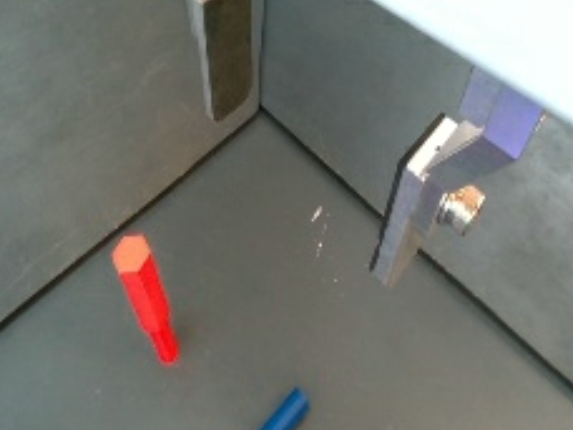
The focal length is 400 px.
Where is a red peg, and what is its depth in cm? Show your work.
Position in the image: (149, 297)
Endpoints: (133, 306), (163, 294)
Span in the image = sqrt((163 - 133)**2 + (306 - 294)**2) = 32 px
Real span ~ 1.9 cm
Depth = focal length * real span / span in the image = 400 * 1.9 / 32 = 23.8 cm
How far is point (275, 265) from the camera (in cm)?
35.0
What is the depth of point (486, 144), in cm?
9.4
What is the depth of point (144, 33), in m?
0.361
